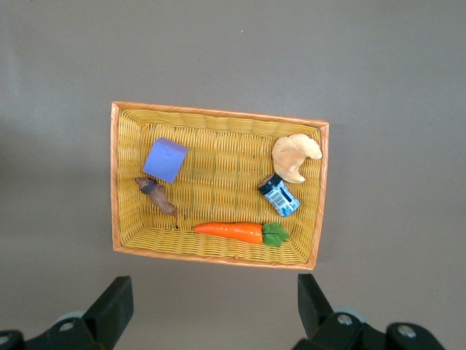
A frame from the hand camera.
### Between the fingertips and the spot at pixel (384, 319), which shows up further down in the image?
The spot at pixel (384, 319).

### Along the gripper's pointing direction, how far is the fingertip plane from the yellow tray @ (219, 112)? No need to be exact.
0.35m.

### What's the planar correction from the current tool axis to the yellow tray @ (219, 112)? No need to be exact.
Left 0.01m, then up 0.13m.

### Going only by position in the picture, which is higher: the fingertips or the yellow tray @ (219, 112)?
The yellow tray @ (219, 112).

